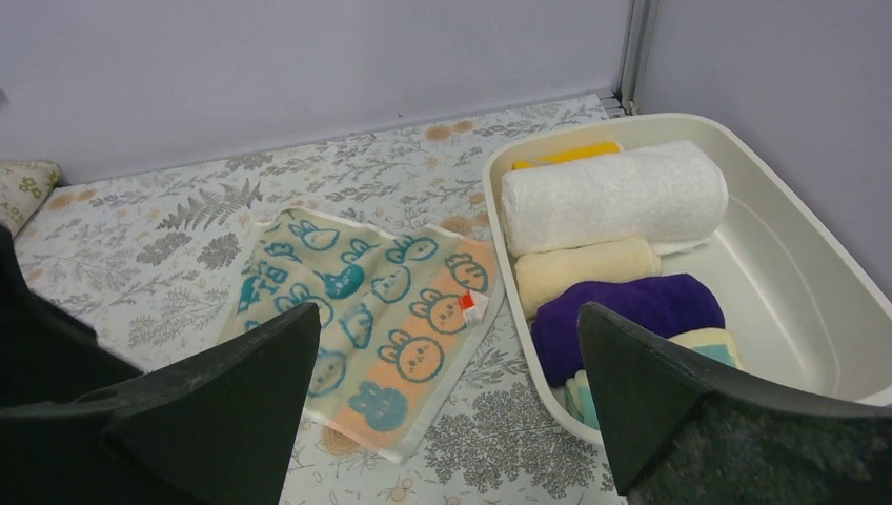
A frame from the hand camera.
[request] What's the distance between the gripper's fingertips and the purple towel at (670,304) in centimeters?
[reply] Distance from the claw tips to the purple towel at (670,304) is estimated at 29.4 cm.
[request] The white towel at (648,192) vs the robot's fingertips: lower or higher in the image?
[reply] In the image, the white towel at (648,192) appears higher than the robot's fingertips.
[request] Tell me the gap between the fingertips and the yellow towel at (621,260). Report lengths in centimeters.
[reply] The distance from the fingertips to the yellow towel at (621,260) is 31.9 cm.
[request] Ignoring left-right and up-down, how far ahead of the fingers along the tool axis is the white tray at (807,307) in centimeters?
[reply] The gripper's remaining advance to be level with the white tray is 14.0 cm.
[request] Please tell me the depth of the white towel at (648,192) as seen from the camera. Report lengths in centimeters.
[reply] The estimated depth of the white towel at (648,192) from the camera is 43.2 cm.
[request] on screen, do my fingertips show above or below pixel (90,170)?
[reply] In the picture, the fingertips are below pixel (90,170).
